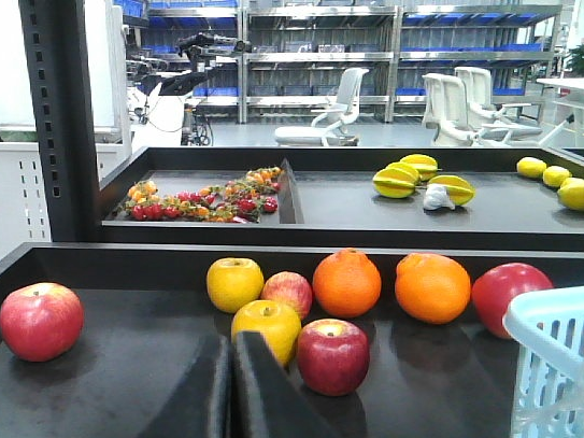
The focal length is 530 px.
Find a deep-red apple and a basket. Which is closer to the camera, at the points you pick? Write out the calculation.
Deep-red apple: at (41, 314), depth ≈ 61.8 cm
Basket: at (545, 320), depth ≈ 46.7 cm
Comparison: 46.7 < 61.8
Closer to the camera: basket
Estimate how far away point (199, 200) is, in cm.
122.3
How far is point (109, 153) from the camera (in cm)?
148.3
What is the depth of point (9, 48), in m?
1.448
